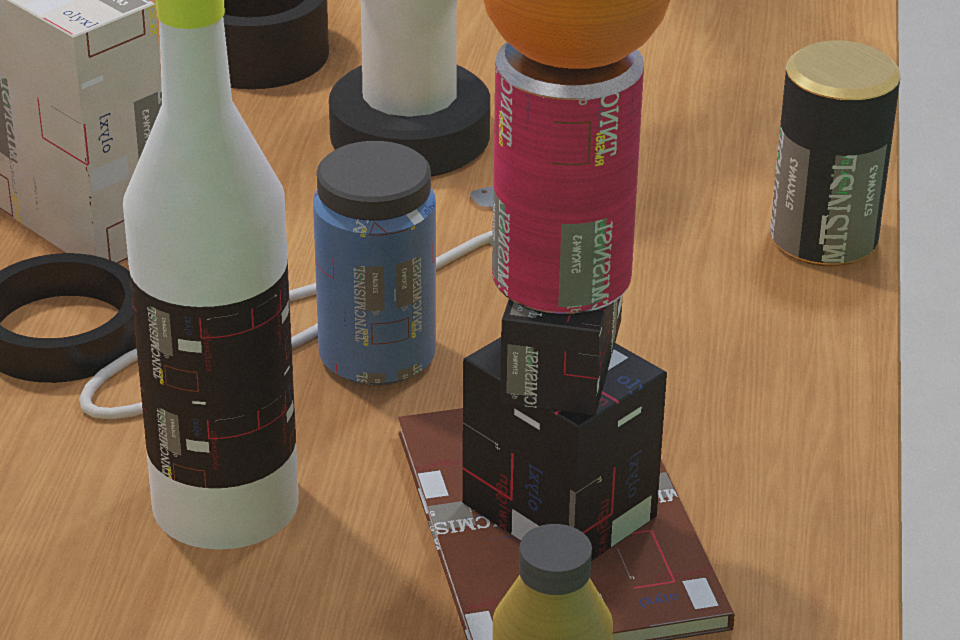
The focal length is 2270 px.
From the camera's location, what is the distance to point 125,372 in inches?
50.03

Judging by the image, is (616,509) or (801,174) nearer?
(616,509)

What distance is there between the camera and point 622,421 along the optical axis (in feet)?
3.58

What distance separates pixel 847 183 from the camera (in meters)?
1.33

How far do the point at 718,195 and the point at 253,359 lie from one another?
0.44 m

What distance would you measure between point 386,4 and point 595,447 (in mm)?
416

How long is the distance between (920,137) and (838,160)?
1639 mm

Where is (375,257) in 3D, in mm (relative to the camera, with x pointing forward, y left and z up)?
(1207, 56, 33)

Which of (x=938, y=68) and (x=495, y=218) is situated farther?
(x=938, y=68)

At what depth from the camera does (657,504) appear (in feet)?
3.77

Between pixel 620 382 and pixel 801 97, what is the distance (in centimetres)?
29.0

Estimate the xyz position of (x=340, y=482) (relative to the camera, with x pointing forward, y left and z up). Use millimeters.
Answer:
(1194, 73, -85)

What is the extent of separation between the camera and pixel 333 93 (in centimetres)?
146.1

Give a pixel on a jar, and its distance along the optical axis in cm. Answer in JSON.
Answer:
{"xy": [375, 262], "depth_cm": 120.8}

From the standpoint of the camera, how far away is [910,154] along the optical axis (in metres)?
2.88

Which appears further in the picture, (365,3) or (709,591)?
(365,3)

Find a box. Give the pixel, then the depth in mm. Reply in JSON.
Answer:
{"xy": [565, 453], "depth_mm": 1081}

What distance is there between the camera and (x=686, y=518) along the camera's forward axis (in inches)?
45.49

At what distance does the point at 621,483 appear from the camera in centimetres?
111.6
